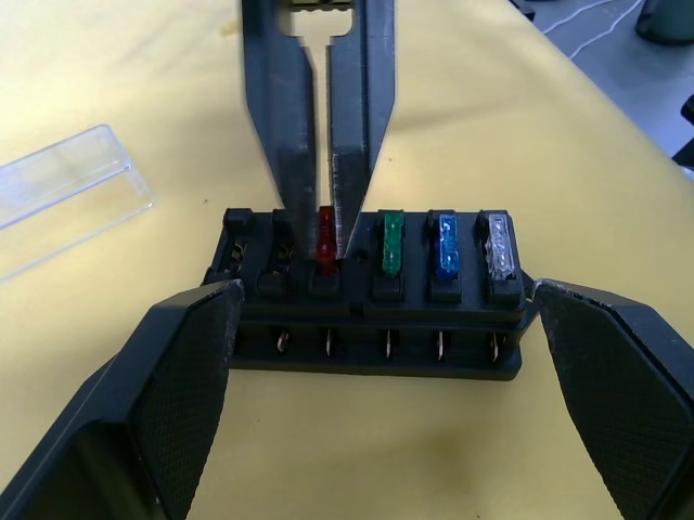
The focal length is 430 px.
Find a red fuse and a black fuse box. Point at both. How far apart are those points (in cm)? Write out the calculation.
Red fuse: at (326, 248), depth ~ 11.2 cm
Black fuse box: at (360, 320), depth ~ 11.8 cm
Gap across the image ~ 2.1 cm
Depth gap = 11.8 - 11.2 = 0.6 cm
Total distance = sqrt(gap across the image**2 + depth gap**2) = sqrt(2.1**2 + 0.6**2) = 2.2 cm
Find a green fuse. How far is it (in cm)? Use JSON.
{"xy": [392, 264], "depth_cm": 11.5}
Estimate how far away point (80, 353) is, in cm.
14.5
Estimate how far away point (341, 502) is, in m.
0.111
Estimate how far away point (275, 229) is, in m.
0.130
